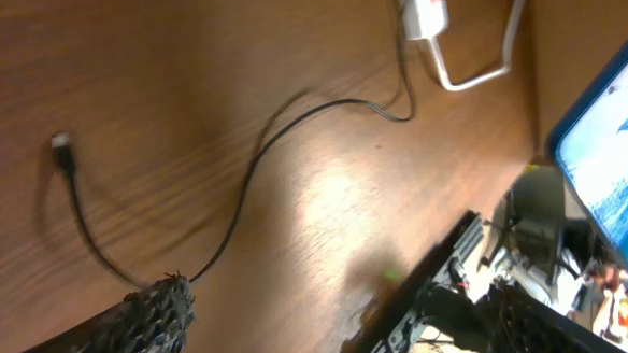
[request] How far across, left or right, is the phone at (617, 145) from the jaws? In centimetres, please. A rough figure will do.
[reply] 14 centimetres to the right
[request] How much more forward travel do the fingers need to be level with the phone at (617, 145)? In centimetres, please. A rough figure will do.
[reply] 9 centimetres
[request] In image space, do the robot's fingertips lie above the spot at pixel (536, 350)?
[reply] yes
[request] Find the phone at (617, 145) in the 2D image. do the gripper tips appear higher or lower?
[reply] lower
